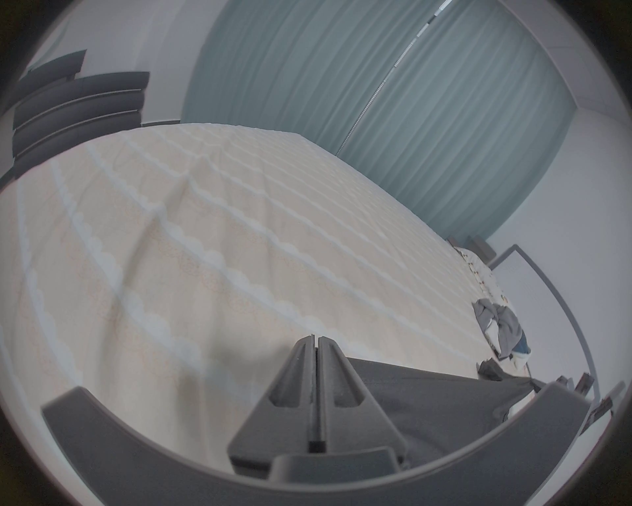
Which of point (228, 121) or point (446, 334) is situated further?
point (228, 121)

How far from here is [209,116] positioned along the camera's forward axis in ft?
4.38

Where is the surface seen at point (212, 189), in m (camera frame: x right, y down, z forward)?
(-0.149, -0.092, 0.216)

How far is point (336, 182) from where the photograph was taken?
540mm

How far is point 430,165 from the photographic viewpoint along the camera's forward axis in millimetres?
1145

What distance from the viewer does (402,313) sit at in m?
0.24

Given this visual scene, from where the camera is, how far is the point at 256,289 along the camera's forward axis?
15.4 cm

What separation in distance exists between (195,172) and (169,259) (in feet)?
0.58

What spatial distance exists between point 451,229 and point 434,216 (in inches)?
10.85

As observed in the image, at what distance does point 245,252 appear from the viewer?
6.94 inches

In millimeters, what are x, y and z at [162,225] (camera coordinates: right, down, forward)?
(-157, -28, 137)

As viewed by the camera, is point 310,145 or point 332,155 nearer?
point 310,145

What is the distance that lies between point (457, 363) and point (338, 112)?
155.8cm

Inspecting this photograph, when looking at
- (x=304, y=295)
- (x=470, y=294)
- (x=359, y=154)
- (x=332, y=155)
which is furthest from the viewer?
(x=359, y=154)

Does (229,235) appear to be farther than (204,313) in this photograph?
Yes

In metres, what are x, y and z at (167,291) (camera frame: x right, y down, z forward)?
(-0.118, 0.030, 0.108)

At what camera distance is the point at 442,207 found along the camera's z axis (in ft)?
4.30

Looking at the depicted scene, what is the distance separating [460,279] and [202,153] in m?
0.96

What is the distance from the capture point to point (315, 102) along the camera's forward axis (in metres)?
1.08

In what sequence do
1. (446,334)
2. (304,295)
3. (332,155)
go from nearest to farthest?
(304,295), (446,334), (332,155)

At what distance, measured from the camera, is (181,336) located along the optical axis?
0.311ft

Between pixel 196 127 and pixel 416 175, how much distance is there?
4.893 ft

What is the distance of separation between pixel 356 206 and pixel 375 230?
10.0 cm
